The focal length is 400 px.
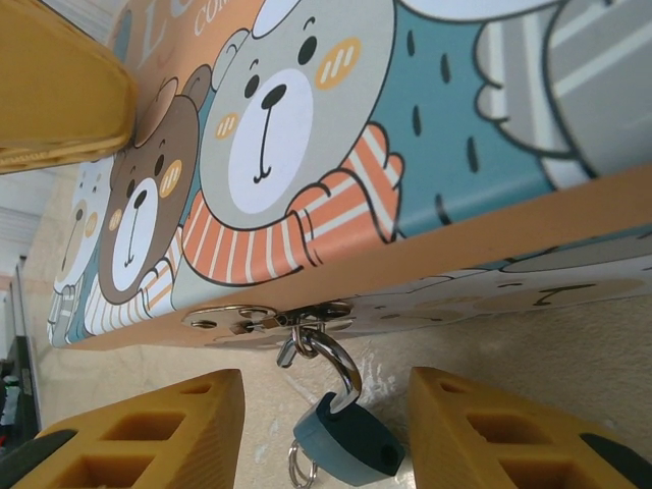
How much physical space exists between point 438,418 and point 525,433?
0.015 metres

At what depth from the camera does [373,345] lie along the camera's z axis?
123 millimetres

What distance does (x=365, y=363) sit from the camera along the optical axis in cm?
12.4

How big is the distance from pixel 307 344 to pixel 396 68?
59mm

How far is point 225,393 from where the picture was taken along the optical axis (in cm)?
7.8

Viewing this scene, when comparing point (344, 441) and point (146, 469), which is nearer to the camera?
point (146, 469)

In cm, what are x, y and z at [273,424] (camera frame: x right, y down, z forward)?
(-2.0, 6.7, 14.7)

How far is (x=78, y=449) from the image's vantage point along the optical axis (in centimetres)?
6.0

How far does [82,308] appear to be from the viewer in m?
0.098

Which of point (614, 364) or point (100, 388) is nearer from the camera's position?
point (614, 364)

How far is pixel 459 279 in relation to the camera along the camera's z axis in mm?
62

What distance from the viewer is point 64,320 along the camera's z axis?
4.14 inches

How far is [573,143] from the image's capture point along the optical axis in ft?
0.100

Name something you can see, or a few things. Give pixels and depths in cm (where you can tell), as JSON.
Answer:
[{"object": "padlock", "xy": [346, 444], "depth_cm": 9.3}, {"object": "silver hasp", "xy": [267, 319]}, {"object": "orange tin", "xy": [336, 143], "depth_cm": 4.8}]

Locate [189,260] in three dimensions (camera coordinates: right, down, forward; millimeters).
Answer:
(-23, 3, 66)

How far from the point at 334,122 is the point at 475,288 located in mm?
39

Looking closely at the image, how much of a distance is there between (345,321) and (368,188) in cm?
5.8

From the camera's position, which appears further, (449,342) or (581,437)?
(449,342)
